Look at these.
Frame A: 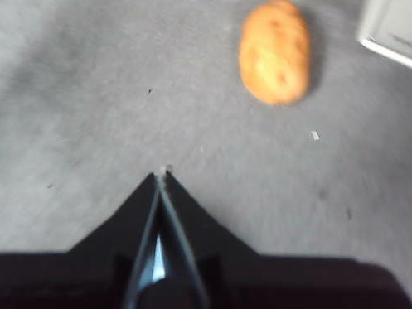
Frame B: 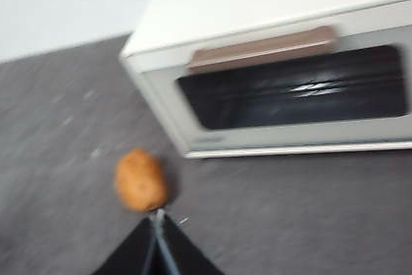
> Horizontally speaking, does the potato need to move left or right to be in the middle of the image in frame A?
left
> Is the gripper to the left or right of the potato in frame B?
right
